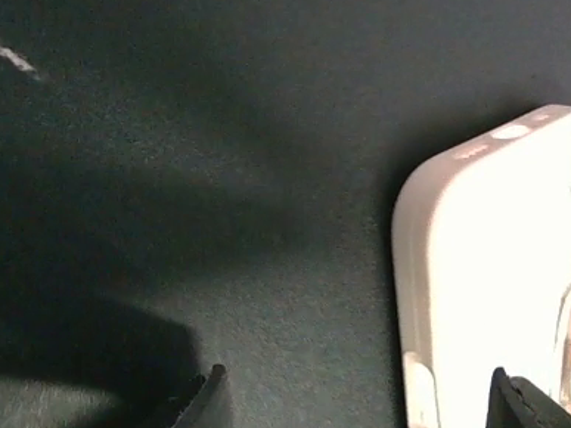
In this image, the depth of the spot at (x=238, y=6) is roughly 87 mm.
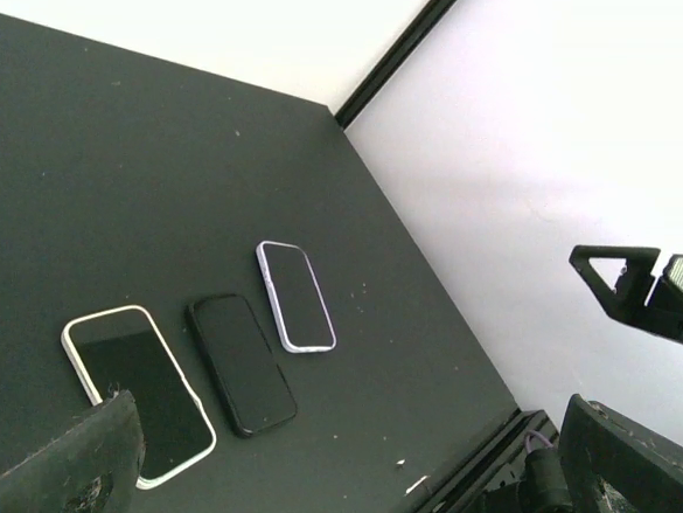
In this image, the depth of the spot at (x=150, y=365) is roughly 410 mm.
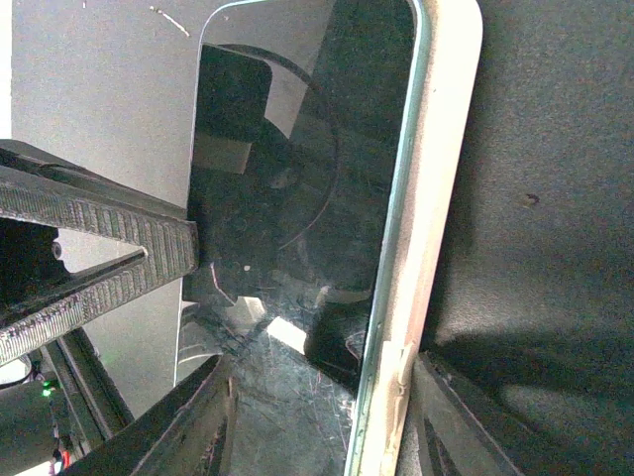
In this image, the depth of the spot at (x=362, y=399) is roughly 104 mm.
